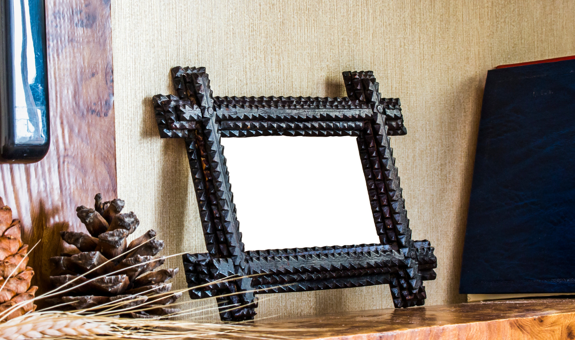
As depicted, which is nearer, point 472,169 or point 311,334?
point 311,334

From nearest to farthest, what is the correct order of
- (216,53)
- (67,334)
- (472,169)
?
(67,334) < (216,53) < (472,169)

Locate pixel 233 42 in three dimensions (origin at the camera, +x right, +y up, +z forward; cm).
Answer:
(-6, 14, 106)

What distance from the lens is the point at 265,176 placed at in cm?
100

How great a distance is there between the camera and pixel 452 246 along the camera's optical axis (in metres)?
1.25

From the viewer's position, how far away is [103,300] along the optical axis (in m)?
0.80

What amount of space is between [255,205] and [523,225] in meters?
0.36

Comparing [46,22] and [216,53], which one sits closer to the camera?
[46,22]

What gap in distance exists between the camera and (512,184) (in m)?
1.21

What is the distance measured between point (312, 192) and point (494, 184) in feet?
0.96

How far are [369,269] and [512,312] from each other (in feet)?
0.50

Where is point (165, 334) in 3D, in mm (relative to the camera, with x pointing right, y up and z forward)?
(-91, -123, 743)

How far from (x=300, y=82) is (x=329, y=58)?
54mm

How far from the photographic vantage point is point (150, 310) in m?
0.83

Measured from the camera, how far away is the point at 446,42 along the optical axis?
1.25m

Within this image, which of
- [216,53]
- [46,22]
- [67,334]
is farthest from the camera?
[216,53]

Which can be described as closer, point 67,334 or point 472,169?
point 67,334

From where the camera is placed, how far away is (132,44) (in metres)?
0.98

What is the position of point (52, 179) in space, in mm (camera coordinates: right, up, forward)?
(-209, -8, 875)

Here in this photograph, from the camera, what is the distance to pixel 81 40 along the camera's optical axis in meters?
0.90

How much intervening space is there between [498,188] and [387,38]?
225 mm

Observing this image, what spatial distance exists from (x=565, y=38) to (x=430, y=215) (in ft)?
1.18

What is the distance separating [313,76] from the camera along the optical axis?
1.12 m
